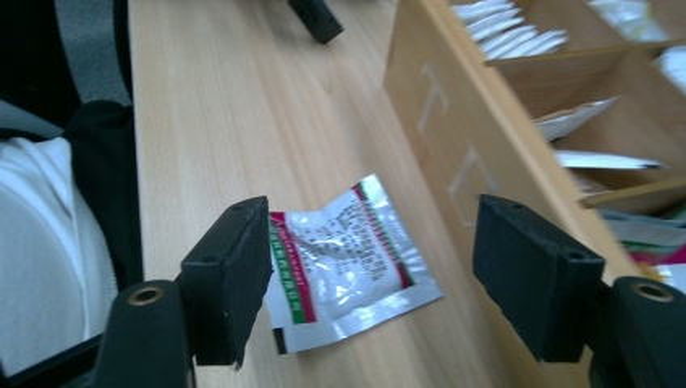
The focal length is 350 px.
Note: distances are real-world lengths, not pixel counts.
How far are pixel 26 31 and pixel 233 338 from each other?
1.311 ft

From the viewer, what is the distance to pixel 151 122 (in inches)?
8.56

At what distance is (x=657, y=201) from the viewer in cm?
11.8

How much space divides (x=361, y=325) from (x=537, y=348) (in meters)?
0.096

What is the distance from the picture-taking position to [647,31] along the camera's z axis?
20.1cm

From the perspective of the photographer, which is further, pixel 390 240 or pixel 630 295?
pixel 390 240

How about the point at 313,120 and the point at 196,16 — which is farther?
the point at 196,16

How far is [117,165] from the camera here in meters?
0.254

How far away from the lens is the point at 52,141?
0.277 m

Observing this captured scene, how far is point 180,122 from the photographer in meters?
0.219

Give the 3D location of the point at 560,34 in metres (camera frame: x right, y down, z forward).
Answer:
(0.114, -0.084, 0.183)

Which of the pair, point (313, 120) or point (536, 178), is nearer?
point (536, 178)

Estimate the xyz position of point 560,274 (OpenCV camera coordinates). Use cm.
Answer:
(4.1, 1.5, 6.6)

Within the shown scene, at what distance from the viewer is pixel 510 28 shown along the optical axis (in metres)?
0.181

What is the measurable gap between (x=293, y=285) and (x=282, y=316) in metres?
0.015

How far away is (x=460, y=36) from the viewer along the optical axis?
156 mm

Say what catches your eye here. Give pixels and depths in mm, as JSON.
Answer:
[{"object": "sachet", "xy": [348, 249], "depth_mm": 167}, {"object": "white sleeve", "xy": [41, 243], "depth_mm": 180}]

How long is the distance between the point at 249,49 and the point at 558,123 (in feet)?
0.687
